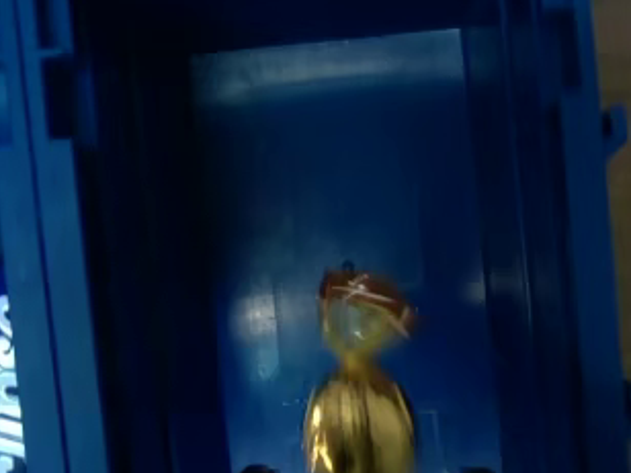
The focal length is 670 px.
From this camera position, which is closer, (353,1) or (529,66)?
(529,66)

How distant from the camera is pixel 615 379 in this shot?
4.35 inches

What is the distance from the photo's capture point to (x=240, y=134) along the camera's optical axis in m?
0.200

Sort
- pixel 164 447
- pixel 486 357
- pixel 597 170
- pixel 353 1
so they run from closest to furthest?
pixel 597 170 → pixel 164 447 → pixel 353 1 → pixel 486 357

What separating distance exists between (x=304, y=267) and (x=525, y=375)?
0.240 feet

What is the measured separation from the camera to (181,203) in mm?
182

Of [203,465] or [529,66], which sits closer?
[529,66]

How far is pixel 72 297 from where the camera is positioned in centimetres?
12.2

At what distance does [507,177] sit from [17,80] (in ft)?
0.337

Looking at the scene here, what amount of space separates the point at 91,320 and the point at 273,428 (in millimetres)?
90

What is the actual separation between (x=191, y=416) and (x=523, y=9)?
0.121m

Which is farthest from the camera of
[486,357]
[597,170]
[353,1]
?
[486,357]

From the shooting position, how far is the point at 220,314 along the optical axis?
0.652 feet

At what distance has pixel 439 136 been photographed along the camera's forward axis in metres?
0.195

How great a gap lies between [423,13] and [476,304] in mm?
83

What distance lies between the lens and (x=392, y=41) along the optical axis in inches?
7.78

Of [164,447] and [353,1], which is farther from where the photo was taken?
[353,1]

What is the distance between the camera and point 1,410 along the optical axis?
0.175 meters

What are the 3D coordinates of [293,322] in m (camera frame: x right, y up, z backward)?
(-0.006, -0.025, -0.198)

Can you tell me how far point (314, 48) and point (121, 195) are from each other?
0.083m

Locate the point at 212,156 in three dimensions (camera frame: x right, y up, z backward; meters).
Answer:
(-0.029, 0.023, -0.200)

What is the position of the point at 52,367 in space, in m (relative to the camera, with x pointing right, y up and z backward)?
(-0.046, -0.023, -0.121)

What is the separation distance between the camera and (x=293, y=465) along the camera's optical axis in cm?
19.6
